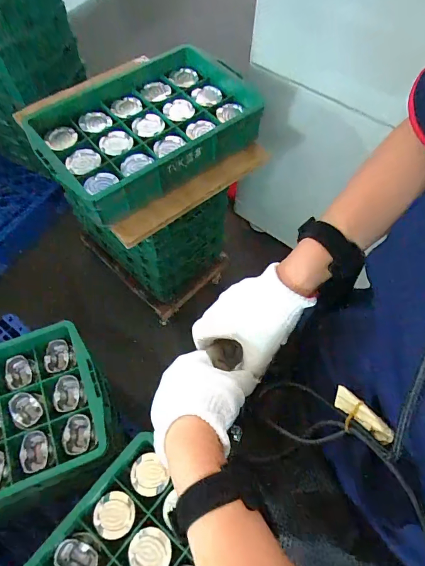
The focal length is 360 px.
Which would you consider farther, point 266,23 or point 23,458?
point 266,23

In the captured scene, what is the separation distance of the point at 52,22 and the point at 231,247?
80.3 centimetres

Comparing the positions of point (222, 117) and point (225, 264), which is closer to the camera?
point (222, 117)

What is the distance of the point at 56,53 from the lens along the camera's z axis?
107.8cm

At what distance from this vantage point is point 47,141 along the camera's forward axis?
82.4 centimetres

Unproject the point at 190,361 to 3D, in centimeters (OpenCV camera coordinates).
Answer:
(-2.2, 7.7, 34.5)

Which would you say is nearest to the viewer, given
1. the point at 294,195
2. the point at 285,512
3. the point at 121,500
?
the point at 285,512

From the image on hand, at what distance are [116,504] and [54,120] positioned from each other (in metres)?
0.834

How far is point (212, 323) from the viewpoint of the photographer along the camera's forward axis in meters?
0.382

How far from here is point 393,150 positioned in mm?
333

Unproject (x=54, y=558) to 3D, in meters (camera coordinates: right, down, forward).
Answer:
(-0.299, 0.520, 0.654)

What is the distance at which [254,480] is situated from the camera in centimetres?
33.1

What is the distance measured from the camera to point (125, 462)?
2.300ft

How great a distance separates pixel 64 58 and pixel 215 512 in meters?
1.294

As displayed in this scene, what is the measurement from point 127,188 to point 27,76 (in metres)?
0.726

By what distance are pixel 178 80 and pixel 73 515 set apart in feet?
3.272

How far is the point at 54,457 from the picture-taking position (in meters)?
0.747

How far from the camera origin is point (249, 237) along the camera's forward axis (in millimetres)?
1194

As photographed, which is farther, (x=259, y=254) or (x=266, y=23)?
(x=259, y=254)

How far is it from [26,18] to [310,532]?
49.00 inches

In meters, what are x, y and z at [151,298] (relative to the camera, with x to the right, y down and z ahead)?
(-0.211, 0.055, 1.240)

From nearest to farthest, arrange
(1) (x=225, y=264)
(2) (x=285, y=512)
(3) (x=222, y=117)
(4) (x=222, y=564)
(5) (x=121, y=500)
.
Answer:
1. (4) (x=222, y=564)
2. (2) (x=285, y=512)
3. (5) (x=121, y=500)
4. (3) (x=222, y=117)
5. (1) (x=225, y=264)

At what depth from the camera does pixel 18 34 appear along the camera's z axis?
0.992 metres
